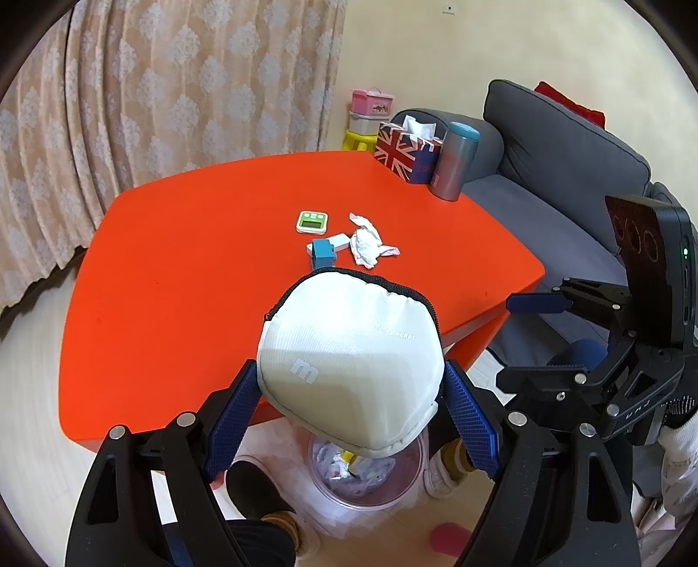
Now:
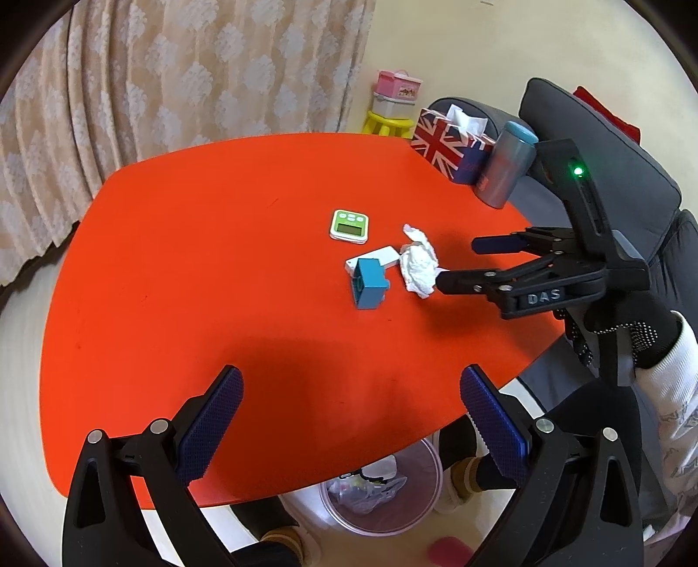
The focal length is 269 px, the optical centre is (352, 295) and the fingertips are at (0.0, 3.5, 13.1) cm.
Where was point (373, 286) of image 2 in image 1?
[322, 257]
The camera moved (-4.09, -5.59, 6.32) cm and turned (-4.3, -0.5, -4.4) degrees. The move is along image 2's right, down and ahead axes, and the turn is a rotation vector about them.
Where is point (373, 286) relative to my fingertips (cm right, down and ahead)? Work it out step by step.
Match in image 1: (322, 257)
Lens distortion: small
Corrected for the turn = (322, 257) rotated by (4.3, 0.5, 4.4) degrees = (328, 234)
Disparity in y = 234 - 286 = -52 px
Pixels from centre = 234 - 295 = -61 px
Depth = (focal length × move down - pixels from centre × move ahead) / disparity = (269 × (-5.59) - (-61) × 6.32) / (-52) = (-1503.71 - (-385.52)) / (-52) = -1118.19 / (-52) = 21.5 cm
Right of the camera = (x - centre x) × depth / focal length = (373 - 352) × 21.5 / 269 = 1.7 cm
Down from the camera = (y - centre y) × depth / focal length = (286 - 295) × 21.5 / 269 = -0.7 cm
Offset = (right, down, depth) - fingertips = (1.7, -0.7, 21.5) - (0.0, 3.5, 13.1) = (1.7, -4.2, 8.4) cm
Is that point where the fingertips would close? no
